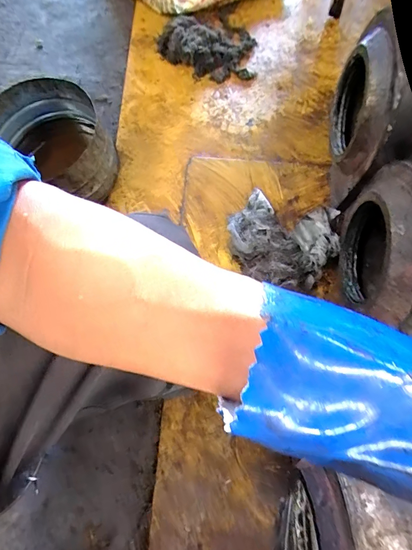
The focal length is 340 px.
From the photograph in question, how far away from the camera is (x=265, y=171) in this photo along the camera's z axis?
810 millimetres

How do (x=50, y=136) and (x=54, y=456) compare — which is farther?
(x=50, y=136)

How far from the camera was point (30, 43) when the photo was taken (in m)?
0.85

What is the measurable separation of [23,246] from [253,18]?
110.3cm

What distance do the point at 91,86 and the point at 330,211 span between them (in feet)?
2.30

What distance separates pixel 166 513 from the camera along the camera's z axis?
2.043ft

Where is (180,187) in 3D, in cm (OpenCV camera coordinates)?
(-6.0, -20.4, 78.9)

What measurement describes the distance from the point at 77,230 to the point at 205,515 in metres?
0.64

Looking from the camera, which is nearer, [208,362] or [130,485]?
[208,362]

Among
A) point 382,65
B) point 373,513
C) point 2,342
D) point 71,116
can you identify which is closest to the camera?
point 2,342

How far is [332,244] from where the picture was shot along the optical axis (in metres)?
0.71

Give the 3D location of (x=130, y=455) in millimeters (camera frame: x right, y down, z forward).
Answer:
(-144, 344, 642)

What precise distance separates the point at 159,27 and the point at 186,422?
109.9cm

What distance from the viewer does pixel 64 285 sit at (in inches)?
7.07

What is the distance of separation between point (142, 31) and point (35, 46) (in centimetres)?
30.3

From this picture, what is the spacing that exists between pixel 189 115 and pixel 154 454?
2.587 ft

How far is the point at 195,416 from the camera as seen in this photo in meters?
0.66

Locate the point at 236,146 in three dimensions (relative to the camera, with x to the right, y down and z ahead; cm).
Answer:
(7.7, -31.9, 83.9)

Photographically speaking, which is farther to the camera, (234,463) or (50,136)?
(50,136)

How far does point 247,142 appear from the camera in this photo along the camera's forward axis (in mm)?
840

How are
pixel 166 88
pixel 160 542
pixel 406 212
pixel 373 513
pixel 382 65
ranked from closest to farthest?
pixel 373 513 < pixel 406 212 < pixel 382 65 < pixel 160 542 < pixel 166 88

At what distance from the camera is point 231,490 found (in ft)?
2.12

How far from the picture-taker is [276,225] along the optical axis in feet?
2.31
